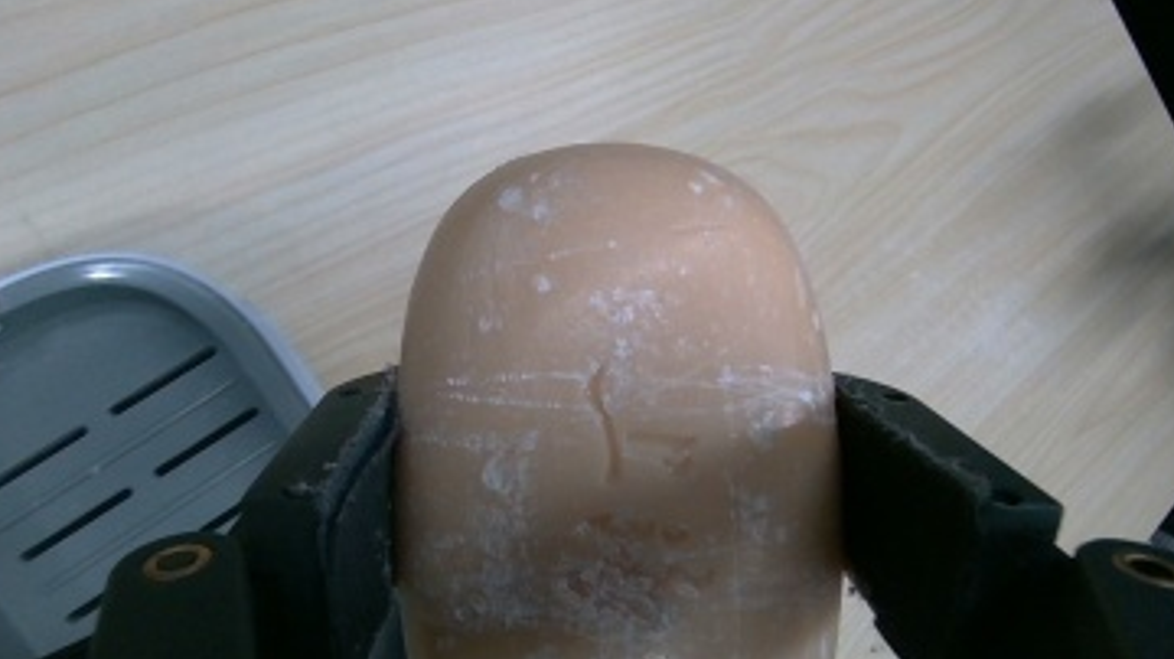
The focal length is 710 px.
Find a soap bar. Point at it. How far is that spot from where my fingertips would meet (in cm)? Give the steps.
Where the fingertips would meet: at (611, 425), depth ~ 11.4 cm
Soap bar: at (614, 484), depth ~ 8.0 cm
Ahead = object depth - fingertip depth = 8.0 - 11.4 = -3.4 cm
Right of the fingertips ~ -0.2 cm
Down from the fingertips ~ 0.4 cm
Distance = sqrt(ahead**2 + right**2 + down**2) = sqrt((-3.4)**2 + (-0.2)**2 + 0.4**2) = 3.4 cm
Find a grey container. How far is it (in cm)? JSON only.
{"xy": [76, 425], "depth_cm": 18.3}
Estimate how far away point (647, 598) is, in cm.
8.0
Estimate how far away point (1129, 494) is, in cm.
34.5
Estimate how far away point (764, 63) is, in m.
0.295
